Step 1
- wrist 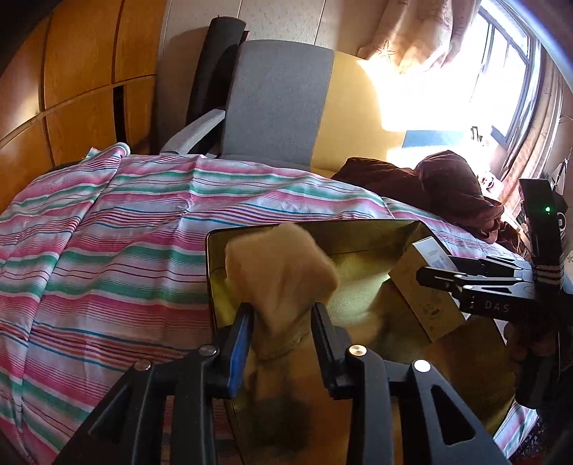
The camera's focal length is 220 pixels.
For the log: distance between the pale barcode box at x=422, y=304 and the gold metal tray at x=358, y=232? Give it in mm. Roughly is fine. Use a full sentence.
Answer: As the crow flies, the pale barcode box at x=422, y=304 to the gold metal tray at x=358, y=232 is 106 millimeters.
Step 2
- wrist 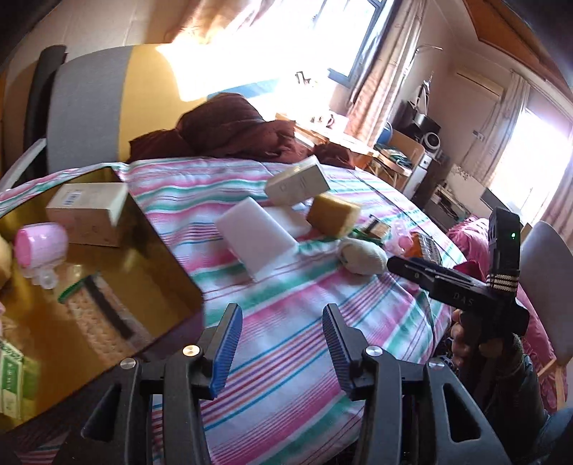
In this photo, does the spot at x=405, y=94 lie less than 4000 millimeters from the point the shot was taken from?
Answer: Yes
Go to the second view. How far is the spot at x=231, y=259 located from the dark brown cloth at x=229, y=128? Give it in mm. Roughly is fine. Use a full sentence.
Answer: The straight-line distance between the spot at x=231, y=259 and the dark brown cloth at x=229, y=128 is 334 millimeters.
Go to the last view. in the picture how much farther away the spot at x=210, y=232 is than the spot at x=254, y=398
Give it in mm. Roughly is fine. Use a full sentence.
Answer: Subtracting the depth of the spot at x=254, y=398 from that of the spot at x=210, y=232 gives 129 millimeters.
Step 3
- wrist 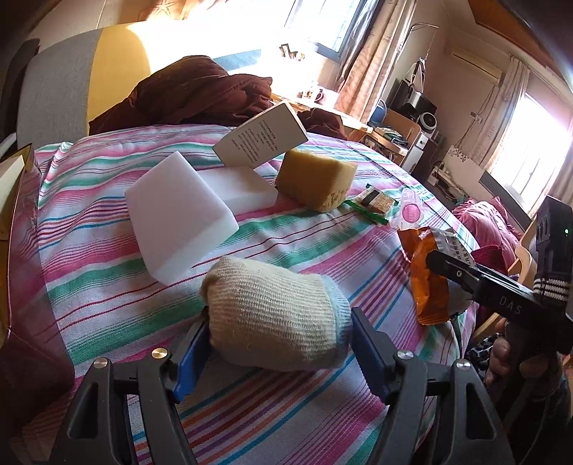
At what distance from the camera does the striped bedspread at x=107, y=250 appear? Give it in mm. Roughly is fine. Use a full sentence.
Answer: The image puts the striped bedspread at x=107, y=250 at a depth of 121 millimeters.
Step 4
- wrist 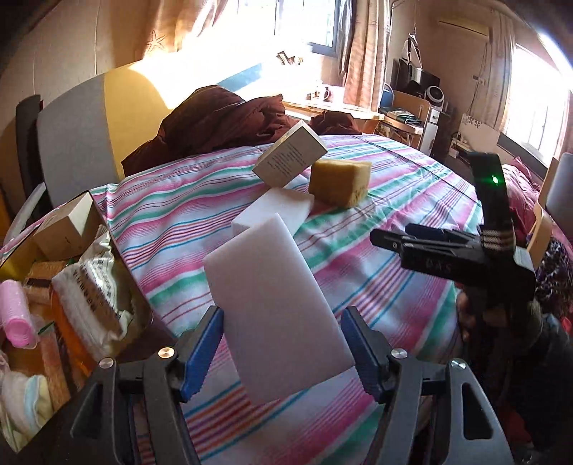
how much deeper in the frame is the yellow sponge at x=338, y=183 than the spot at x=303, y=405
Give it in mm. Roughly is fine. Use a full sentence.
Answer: The additional distance from the camera to the yellow sponge at x=338, y=183, beyond the spot at x=303, y=405, is 157 millimeters.
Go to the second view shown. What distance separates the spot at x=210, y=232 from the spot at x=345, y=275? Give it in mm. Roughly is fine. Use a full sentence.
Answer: As the crow flies, the spot at x=210, y=232 to the spot at x=345, y=275 is 189 millimeters.
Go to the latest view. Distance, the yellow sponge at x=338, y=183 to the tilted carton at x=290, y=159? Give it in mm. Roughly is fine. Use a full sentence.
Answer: A straight line from the yellow sponge at x=338, y=183 to the tilted carton at x=290, y=159 would be 71 millimeters long.
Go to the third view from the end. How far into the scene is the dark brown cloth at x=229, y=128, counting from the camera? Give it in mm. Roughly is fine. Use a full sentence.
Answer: From the lens, the dark brown cloth at x=229, y=128 is about 424 millimeters away.
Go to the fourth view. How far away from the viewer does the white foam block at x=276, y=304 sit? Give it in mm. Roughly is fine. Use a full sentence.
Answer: Relative to the camera, the white foam block at x=276, y=304 sits at a depth of 110 millimeters.
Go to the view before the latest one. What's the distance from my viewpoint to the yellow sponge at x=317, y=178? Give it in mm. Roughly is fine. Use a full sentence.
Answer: The yellow sponge at x=317, y=178 is at a depth of 219 millimeters.
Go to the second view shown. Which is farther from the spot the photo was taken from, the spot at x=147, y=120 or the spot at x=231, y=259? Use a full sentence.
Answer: Depth comparison of the spot at x=147, y=120 and the spot at x=231, y=259: the farther is the spot at x=147, y=120.
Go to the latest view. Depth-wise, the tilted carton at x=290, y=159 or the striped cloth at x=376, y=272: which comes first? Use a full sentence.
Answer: Between the striped cloth at x=376, y=272 and the tilted carton at x=290, y=159, the nearer to the camera turns out to be the striped cloth.
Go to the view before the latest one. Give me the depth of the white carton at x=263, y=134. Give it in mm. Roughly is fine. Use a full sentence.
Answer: From the lens, the white carton at x=263, y=134 is about 209 millimeters away.
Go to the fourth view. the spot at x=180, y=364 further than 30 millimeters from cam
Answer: Yes
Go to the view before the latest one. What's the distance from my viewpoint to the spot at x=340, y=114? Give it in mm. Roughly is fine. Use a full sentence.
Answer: The estimated depth of the spot at x=340, y=114 from the camera is 1170 millimeters.
